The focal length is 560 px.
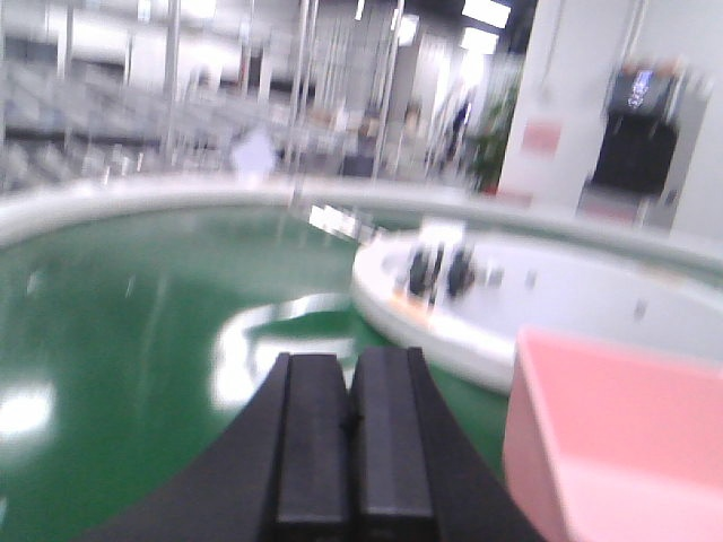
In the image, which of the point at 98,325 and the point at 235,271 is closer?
the point at 98,325

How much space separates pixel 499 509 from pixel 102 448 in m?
0.396

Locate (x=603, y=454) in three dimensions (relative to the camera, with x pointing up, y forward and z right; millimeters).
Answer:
(-173, 467, 212)

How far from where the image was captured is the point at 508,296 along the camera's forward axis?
3.643 ft

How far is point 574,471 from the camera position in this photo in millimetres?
463

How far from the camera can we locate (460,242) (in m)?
1.077

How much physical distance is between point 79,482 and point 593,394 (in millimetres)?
390

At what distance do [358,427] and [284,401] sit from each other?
0.62 inches

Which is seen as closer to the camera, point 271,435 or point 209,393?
point 271,435

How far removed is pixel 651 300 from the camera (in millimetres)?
1004

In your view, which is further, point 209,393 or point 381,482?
point 209,393

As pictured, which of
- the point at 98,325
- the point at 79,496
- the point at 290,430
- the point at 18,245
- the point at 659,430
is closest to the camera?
the point at 290,430

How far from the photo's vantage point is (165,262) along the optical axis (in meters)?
0.815

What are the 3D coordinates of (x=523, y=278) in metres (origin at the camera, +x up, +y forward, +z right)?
(-0.063, 1.109, 0.347)

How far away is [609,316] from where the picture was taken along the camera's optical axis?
105.4 cm

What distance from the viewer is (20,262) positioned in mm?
730

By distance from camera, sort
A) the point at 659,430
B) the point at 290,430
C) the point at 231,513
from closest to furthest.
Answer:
the point at 231,513 → the point at 290,430 → the point at 659,430

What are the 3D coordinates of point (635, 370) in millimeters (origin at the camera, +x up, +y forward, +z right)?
(-100, 453, 231)

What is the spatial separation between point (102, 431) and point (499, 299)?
2.762 feet

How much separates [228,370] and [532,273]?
0.745 metres

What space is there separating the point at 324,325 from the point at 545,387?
29.2cm

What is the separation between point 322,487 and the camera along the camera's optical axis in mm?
84

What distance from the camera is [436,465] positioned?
0.286ft
